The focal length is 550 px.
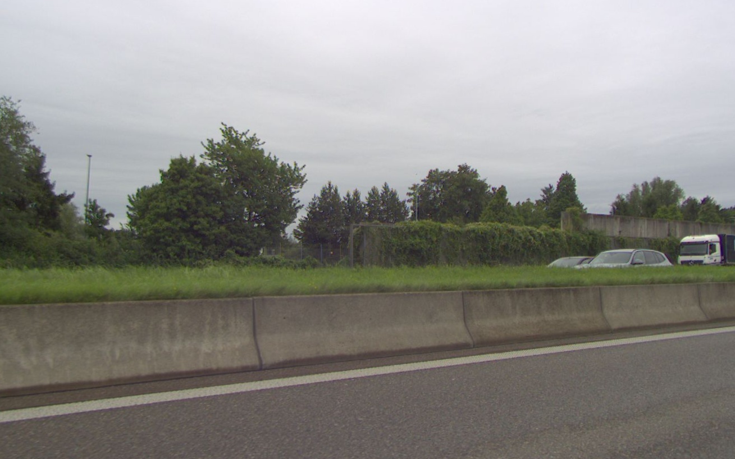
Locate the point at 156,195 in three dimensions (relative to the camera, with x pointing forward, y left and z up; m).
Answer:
(36.55, 14.42, 2.26)

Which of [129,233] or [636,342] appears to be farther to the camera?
[129,233]

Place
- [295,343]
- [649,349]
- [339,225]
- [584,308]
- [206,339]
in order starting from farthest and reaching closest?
[339,225] > [584,308] > [649,349] > [295,343] > [206,339]

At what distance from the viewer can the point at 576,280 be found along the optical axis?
35.2ft

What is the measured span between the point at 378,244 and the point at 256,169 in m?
11.0

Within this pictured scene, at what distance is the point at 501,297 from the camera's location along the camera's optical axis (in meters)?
9.23

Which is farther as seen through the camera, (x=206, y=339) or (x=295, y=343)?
(x=295, y=343)

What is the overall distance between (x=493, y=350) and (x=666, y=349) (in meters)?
2.69

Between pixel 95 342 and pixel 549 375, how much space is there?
5029 mm

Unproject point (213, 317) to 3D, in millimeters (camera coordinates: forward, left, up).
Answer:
(6253, 1799, -985)

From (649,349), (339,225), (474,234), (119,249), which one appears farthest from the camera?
(339,225)

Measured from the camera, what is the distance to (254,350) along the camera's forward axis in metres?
6.42

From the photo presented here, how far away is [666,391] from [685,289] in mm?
7469

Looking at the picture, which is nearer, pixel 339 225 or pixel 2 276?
pixel 2 276

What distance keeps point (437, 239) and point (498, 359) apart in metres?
40.7

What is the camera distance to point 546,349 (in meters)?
8.14

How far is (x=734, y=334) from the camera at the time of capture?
10397 mm

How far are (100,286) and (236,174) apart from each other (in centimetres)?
3933

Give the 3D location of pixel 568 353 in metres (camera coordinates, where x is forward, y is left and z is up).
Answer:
(7.97, -2.76, -1.66)

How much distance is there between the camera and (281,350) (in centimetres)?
662

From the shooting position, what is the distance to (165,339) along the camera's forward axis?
5877 mm

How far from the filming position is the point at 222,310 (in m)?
6.33

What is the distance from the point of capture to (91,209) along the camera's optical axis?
121 ft
